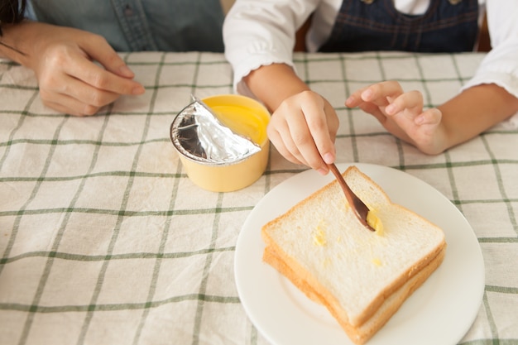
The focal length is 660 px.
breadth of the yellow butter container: 104 mm
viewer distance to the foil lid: 681 mm
